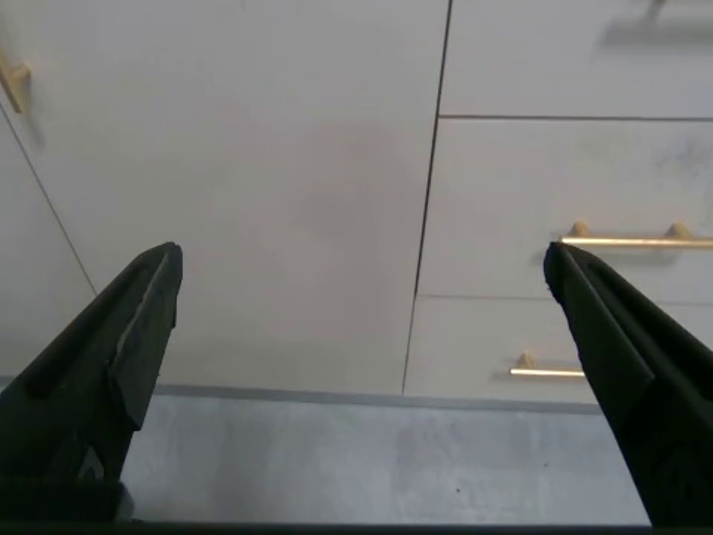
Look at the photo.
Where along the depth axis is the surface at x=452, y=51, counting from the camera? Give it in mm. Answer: 350
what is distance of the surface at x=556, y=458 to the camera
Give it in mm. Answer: 663
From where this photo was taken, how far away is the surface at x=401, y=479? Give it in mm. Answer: 646
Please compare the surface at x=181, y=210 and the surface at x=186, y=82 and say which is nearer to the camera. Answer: surface at x=186, y=82
